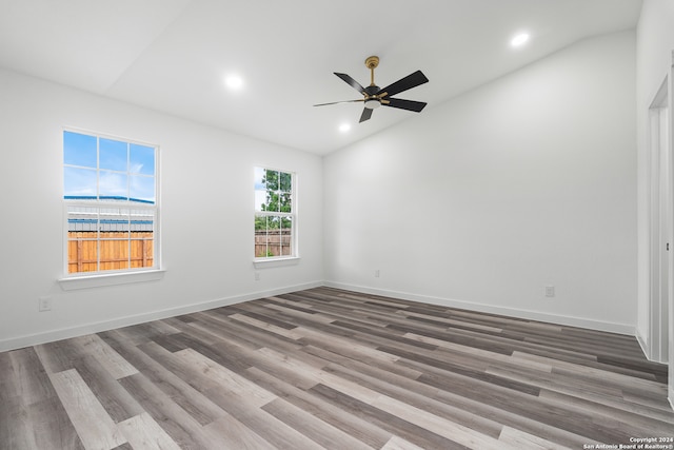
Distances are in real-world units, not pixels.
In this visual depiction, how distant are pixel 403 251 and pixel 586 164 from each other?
2507 mm

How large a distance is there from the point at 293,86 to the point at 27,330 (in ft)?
12.1

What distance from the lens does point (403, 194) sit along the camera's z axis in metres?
5.07

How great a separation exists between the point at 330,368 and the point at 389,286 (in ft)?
9.22

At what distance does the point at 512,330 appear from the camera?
3492mm

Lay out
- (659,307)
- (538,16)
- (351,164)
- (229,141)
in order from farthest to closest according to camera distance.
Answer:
(351,164), (229,141), (538,16), (659,307)

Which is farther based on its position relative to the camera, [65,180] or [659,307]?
[65,180]

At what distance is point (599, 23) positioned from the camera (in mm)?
3334

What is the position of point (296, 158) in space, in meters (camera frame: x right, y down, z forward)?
(-0.73, -1.19, 5.79)

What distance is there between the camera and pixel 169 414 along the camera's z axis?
1.94 metres

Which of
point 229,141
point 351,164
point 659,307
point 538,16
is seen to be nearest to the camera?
point 659,307

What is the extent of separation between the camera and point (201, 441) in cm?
170

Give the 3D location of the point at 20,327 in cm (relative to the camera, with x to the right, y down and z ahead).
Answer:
(-298, 96, 304)

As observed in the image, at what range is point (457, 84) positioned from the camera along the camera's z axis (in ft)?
13.9

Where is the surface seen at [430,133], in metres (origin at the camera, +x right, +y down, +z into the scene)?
(1.39, -1.36, 4.80)

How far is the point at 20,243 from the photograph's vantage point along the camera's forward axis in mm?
3055

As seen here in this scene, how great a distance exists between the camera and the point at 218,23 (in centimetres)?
276

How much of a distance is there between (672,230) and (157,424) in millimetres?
3206

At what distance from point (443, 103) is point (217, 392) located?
4.48m

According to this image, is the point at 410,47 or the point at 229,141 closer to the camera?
the point at 410,47

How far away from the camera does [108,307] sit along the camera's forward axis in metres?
3.60

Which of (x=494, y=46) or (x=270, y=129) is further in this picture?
(x=270, y=129)

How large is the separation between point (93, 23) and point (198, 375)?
9.46 ft
